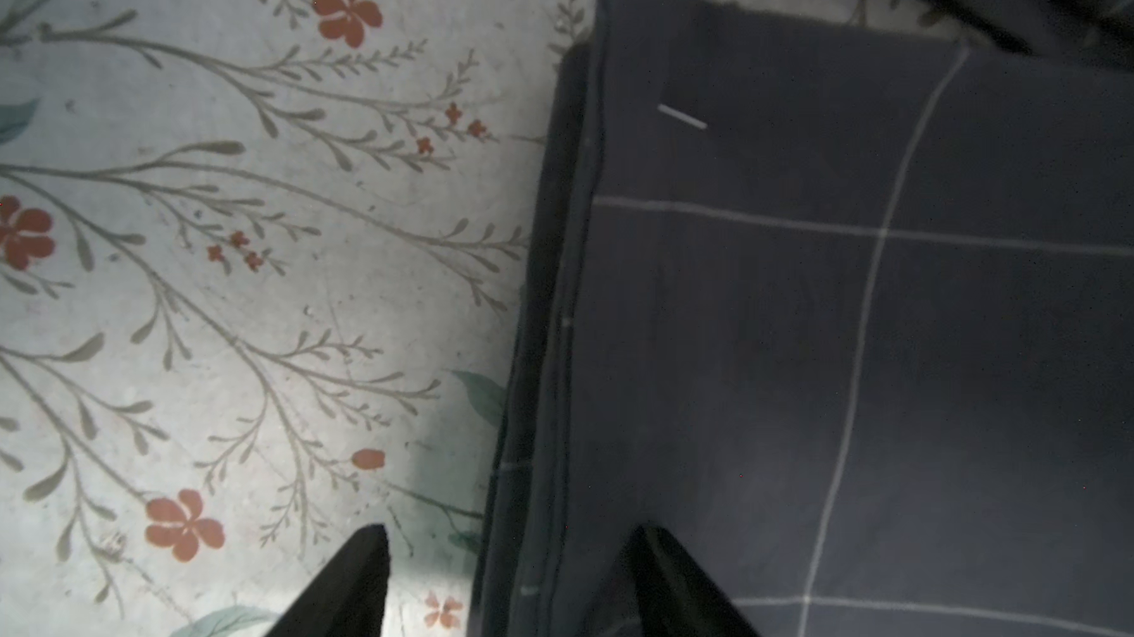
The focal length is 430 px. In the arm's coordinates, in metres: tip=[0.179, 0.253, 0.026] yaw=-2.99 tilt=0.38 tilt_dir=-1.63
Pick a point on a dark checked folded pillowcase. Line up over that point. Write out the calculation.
Dark checked folded pillowcase: at (850, 329)
Where the gripper would land: (520, 550)
Gap right in the picture ≈ 0.072 m
Gap up in the picture ≈ 0.047 m
Picture right, in the arm's axes = (cos(yaw), sin(yaw)) = (cos(-2.99), sin(-2.99)) = (-0.989, -0.151)
Picture up, in the arm's axes = (-sin(yaw), cos(yaw)) = (0.151, -0.989)
Move = gap right × picture right + gap up × picture up = 0.072 × (-0.989, -0.151) + 0.047 × (0.151, -0.989) = (-0.064, -0.057) m
New position = tip + move = (0.179, 0.253) + (-0.064, -0.057) = (0.115, 0.196) m
Distance to move = √((-0.064)² + (-0.057)²) = 0.086 m
Lined up already (within 0.02 m)? 0.086 ≥ 0.02, so no
